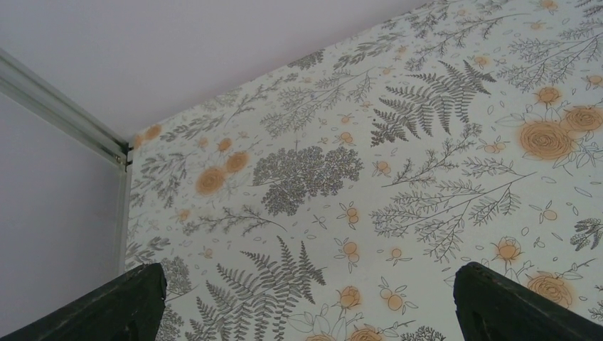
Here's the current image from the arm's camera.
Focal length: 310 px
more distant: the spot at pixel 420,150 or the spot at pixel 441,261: The spot at pixel 420,150
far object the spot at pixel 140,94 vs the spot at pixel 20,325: The spot at pixel 140,94
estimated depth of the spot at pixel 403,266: 27.2 cm
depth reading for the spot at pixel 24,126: 36.9 cm
